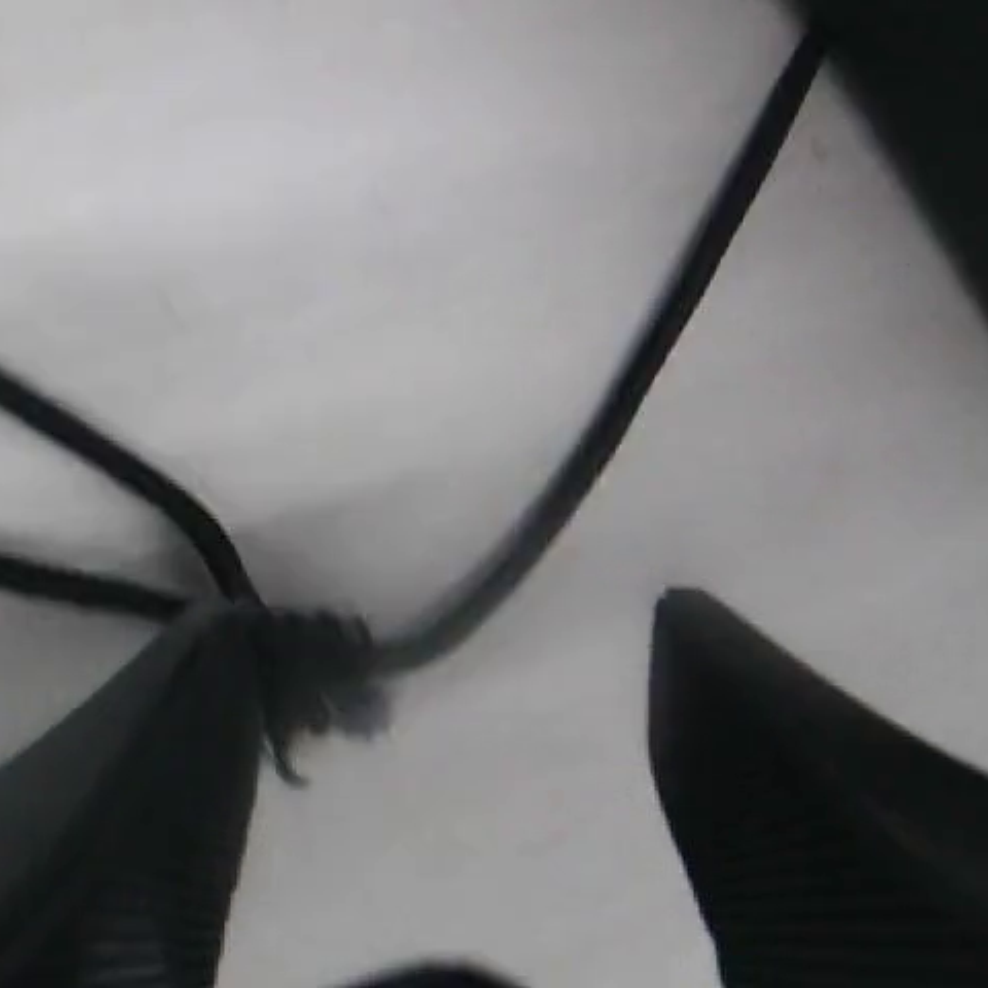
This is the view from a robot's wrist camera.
What's the approach-axis offset to the knot from the fingertips? I need it in mm. A rough figure will do.
Answer:
92 mm.
In this picture, the knot is left of the gripper or right?
Answer:
Left.
